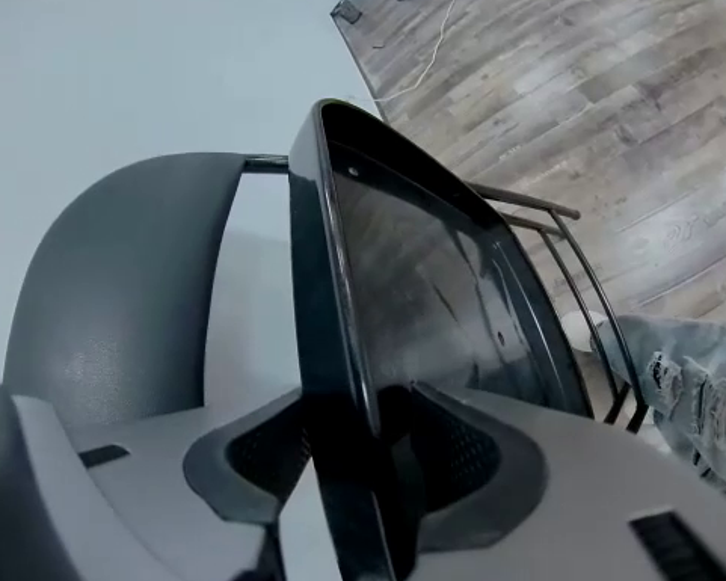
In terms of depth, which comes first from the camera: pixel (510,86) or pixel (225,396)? pixel (225,396)
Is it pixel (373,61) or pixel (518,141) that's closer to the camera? pixel (518,141)
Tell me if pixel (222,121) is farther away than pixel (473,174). no
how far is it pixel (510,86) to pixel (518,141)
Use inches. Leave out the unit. 9.8
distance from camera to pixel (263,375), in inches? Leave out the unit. 11.1
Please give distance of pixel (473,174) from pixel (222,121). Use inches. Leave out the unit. 31.5
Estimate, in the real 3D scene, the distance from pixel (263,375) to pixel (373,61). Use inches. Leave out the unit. 70.4
